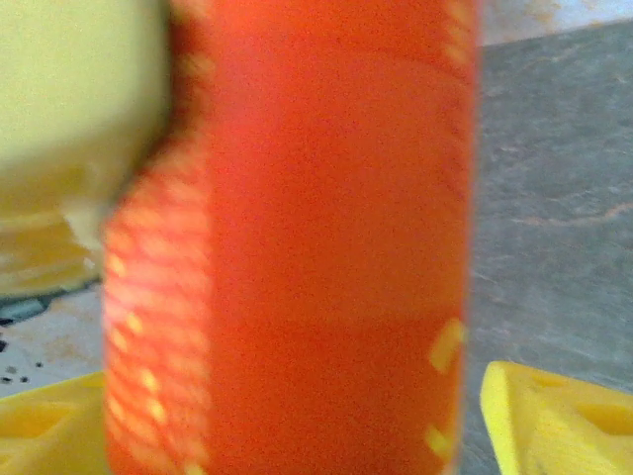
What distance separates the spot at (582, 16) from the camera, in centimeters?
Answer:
54.4 centimeters from the camera.
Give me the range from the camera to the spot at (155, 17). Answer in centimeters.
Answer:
That's 3.7 centimeters.
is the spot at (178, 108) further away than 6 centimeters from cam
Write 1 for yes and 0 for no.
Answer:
0
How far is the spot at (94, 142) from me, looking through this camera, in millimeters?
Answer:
38 millimeters.
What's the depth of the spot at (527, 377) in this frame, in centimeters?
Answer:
The spot at (527, 377) sits about 8.0 centimeters away.
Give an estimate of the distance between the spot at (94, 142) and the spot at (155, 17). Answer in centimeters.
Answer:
The distance is about 1.3 centimeters.
